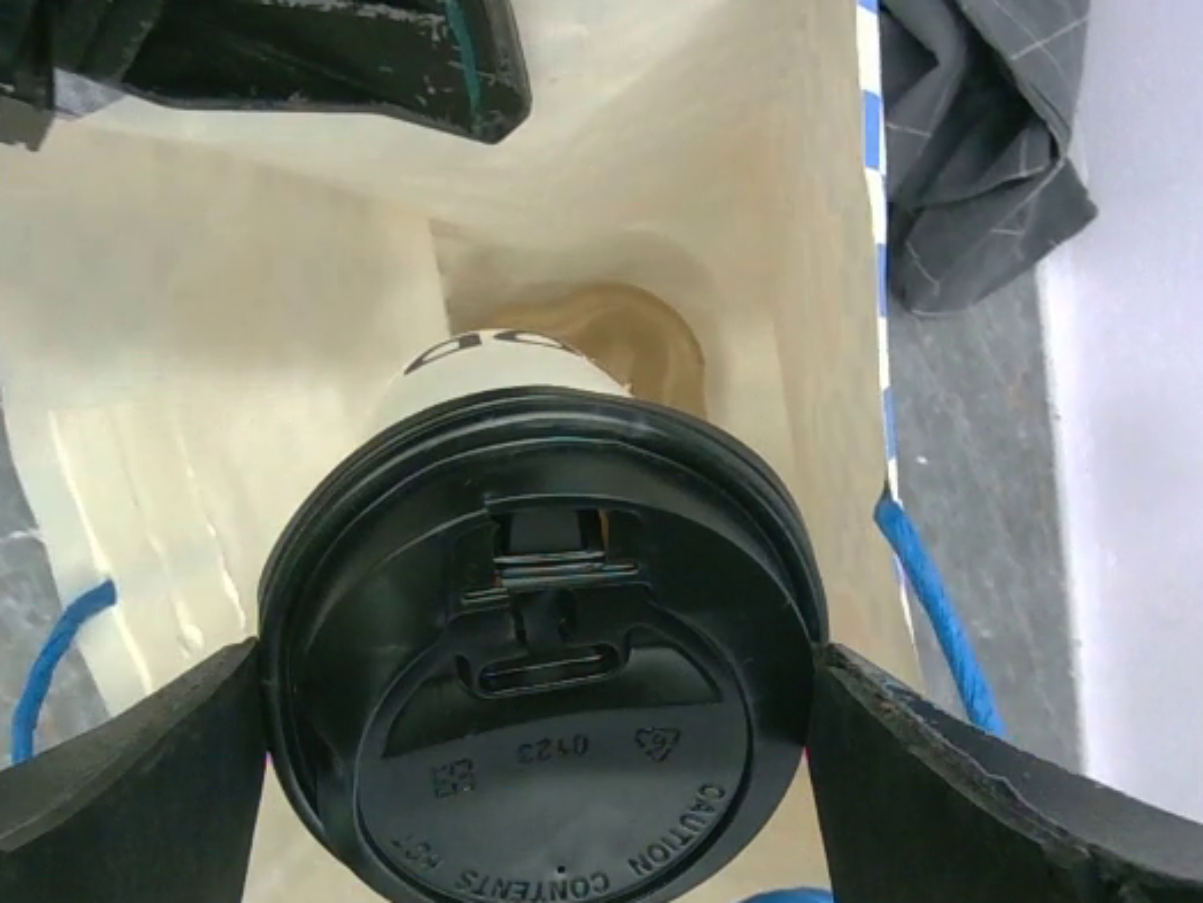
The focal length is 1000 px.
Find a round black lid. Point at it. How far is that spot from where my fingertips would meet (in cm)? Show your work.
Where the fingertips would meet: at (538, 667), depth: about 15.0 cm
Round black lid: at (545, 793), depth: about 14.4 cm
Forward = object depth - fingertip depth = 14.4 - 15.0 = -0.6 cm
Right of the fingertips: about 0.1 cm
Down from the fingertips: about 1.8 cm
Total distance = sqrt(forward^2 + right^2 + down^2) = sqrt((-0.6)^2 + 0.1^2 + 1.8^2) = 1.9 cm
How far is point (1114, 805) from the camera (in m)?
0.09
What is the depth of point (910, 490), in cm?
59.1
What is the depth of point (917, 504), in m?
0.59
